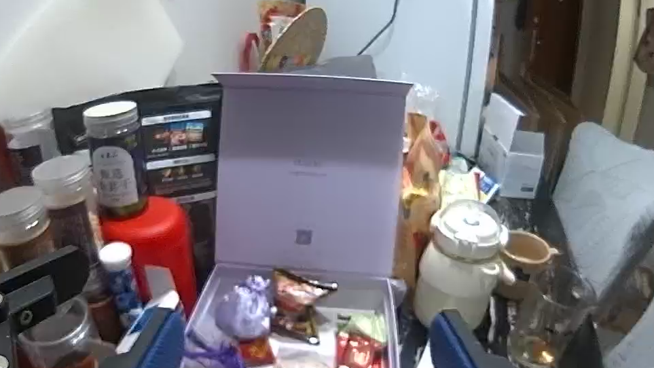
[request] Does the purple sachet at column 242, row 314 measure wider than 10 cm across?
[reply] Nope.
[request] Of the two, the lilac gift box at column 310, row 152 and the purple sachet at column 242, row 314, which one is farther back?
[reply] The lilac gift box.
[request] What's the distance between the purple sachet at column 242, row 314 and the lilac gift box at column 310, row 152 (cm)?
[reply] 20.3 cm.
